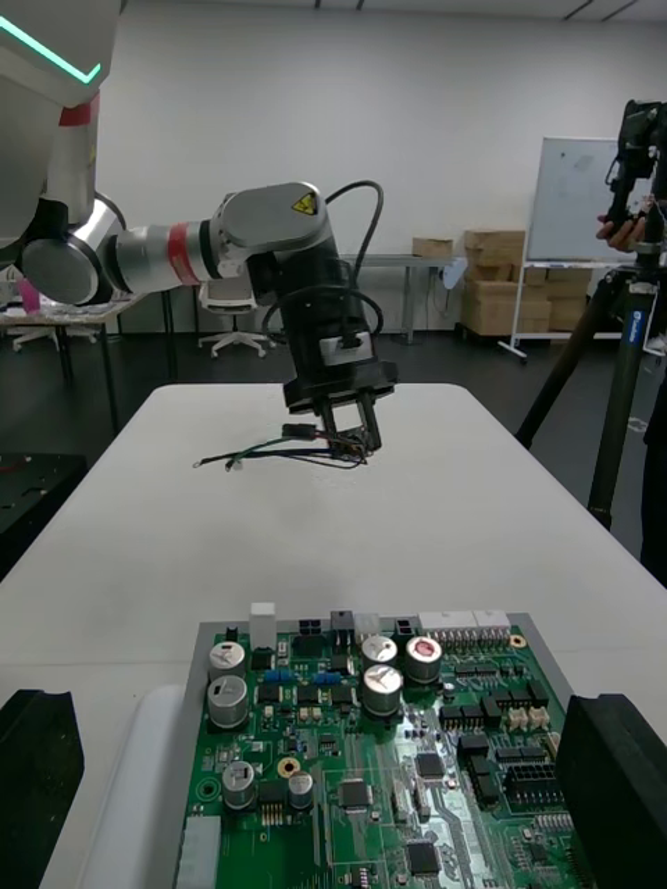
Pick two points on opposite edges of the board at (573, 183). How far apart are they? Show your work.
Actual size ≈ 90.6 cm
Opposite edges: (572, 260), (575, 140)
Size in pixels = √((575 - 572)² + (260 - 140)²) = 120 px
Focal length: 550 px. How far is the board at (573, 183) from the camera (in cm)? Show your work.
Distance from the camera = focal length · actual size / size in pixels = 550 · 90.6 / 120 = 415.2 cm
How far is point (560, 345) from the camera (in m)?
5.23
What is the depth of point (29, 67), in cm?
28.6
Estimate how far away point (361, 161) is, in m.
4.99
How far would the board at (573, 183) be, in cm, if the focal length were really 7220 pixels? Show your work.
Distance from the camera = focal length · actual size / size in pixels = 7220 · 90.6 / 120 = 5451.1 cm
